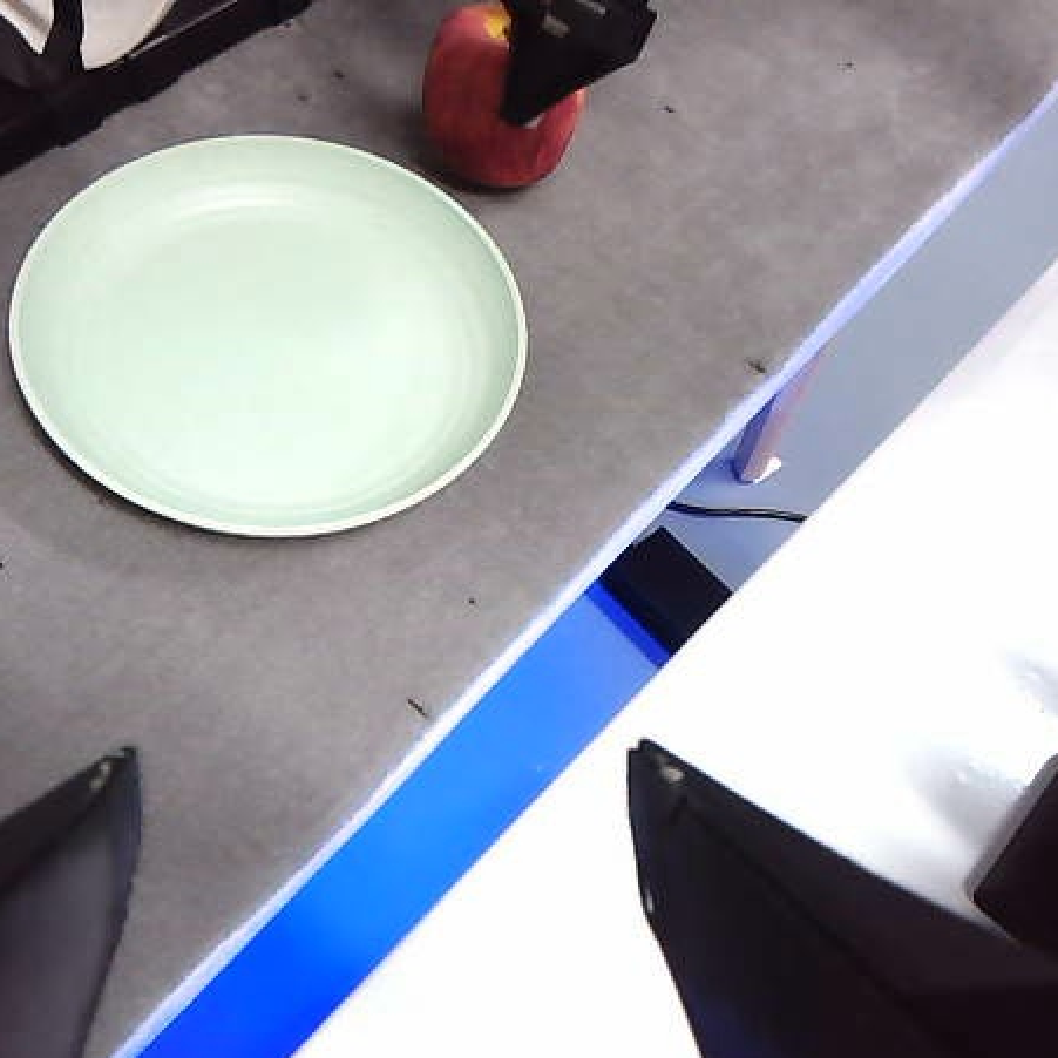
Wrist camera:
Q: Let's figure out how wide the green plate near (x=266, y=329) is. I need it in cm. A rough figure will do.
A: 20 cm
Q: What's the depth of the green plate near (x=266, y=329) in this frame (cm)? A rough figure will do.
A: 44 cm
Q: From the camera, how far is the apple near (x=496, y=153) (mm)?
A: 462 mm
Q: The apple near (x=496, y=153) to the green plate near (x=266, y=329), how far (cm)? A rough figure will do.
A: 13 cm
